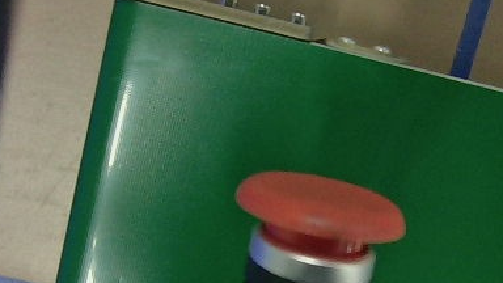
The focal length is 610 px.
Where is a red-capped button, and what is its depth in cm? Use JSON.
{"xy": [313, 215], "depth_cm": 15.3}
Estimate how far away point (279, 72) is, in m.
0.240
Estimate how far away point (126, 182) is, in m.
0.247
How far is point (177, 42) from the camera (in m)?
0.237
